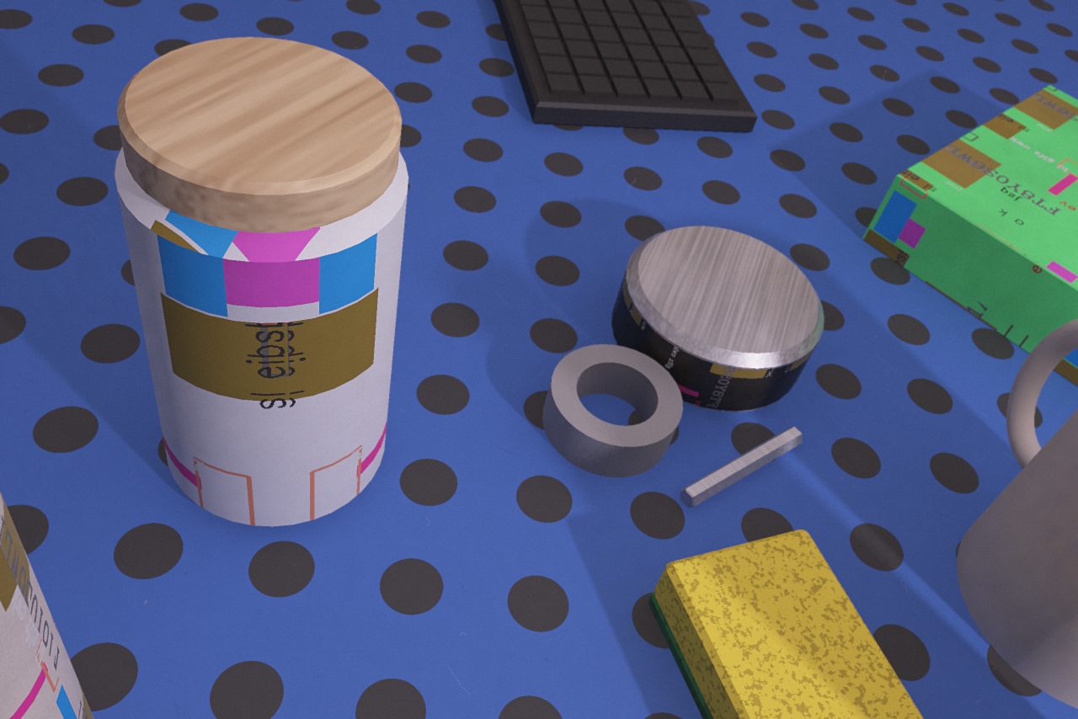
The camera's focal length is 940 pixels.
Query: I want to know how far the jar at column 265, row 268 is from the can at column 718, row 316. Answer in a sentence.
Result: As the crow flies, the jar at column 265, row 268 to the can at column 718, row 316 is 20.2 cm.
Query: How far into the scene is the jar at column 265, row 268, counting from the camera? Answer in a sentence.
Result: The jar at column 265, row 268 is at a depth of 22.9 cm.
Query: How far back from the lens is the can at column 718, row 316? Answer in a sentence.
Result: The range from the camera to the can at column 718, row 316 is 37.5 cm.
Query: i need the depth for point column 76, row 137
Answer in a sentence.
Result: Point column 76, row 137 appears at a camera distance of 43.7 cm.
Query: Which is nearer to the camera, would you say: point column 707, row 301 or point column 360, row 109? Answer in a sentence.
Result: In the comparison between point column 707, row 301 and point column 360, row 109, the closer to the camera is point column 360, row 109.
